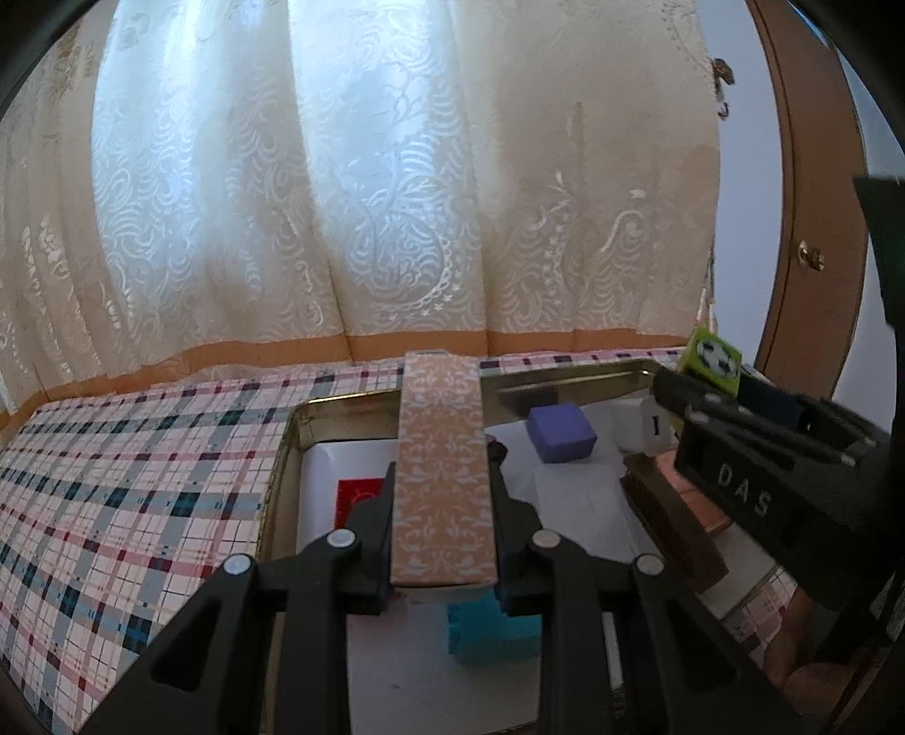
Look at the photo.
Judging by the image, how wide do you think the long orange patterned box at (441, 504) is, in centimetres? That'd be about 2.4 cm.
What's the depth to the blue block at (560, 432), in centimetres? Looks like 22.2 cm.
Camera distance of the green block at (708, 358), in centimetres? That's 12.9 cm.
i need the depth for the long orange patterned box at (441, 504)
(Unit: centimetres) Maybe 8.4 cm.
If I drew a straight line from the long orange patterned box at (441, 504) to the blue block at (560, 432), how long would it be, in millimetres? roughly 160 mm
